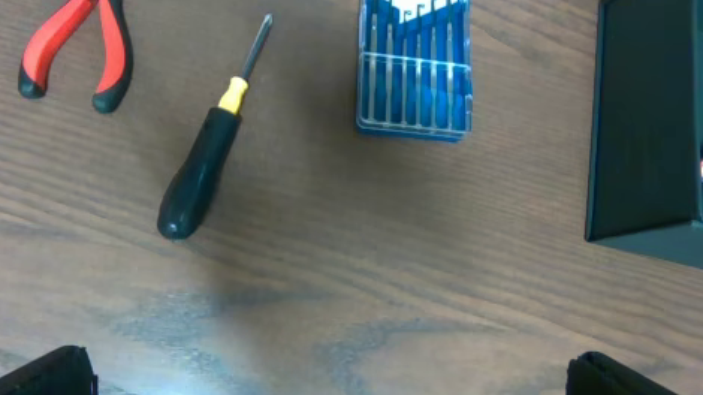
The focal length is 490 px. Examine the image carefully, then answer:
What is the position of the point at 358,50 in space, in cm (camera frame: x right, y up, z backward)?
(0.4, 9.2, -30.6)

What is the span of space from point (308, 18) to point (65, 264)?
20.4 centimetres

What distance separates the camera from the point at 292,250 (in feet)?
0.901

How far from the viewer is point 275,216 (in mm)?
277

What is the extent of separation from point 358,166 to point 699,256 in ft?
0.692

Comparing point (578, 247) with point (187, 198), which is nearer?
point (187, 198)

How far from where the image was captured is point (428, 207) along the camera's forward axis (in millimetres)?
296

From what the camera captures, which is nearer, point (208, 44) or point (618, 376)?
point (618, 376)

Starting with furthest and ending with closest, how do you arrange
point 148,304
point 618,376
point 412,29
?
1. point 412,29
2. point 148,304
3. point 618,376

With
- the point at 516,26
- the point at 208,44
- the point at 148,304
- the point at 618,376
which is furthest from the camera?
the point at 516,26

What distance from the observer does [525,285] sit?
0.297 m

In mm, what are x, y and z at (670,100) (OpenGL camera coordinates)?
(178, 54, -276)

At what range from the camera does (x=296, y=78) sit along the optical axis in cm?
30.0

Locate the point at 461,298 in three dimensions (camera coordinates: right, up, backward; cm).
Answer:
(6.4, -5.9, -28.7)

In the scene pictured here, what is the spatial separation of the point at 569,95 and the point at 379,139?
0.458ft

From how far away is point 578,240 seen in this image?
311 millimetres

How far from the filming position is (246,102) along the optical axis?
290 mm

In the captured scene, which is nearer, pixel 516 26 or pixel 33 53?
pixel 33 53

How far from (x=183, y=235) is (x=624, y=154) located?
265 millimetres

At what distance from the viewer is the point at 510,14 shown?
34.2 cm

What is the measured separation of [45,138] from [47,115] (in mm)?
13

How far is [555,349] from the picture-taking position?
291mm

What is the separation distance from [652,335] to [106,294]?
0.323m
